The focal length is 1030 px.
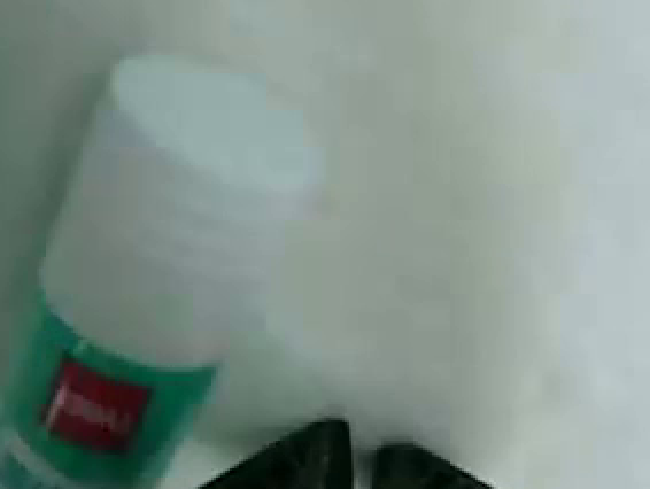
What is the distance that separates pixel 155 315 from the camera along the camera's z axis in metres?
0.12

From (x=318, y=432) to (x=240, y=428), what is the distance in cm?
1.4

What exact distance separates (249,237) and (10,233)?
0.100 feet

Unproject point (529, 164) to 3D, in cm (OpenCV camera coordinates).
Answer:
(2.3, -0.9, 11.4)

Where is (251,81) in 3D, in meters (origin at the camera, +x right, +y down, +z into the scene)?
(-0.008, -0.017, 0.113)

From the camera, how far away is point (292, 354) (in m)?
0.13

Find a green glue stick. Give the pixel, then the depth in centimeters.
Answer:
[113, 366], 12.1 centimeters

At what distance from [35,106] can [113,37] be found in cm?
1.3

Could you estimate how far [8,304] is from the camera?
0.436 feet

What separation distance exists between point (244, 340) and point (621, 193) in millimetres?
50

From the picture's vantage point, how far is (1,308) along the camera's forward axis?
133mm

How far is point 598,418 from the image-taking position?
12.8cm

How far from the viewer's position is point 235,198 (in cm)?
11.4

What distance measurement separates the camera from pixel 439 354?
12.8 cm

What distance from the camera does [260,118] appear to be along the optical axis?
114mm
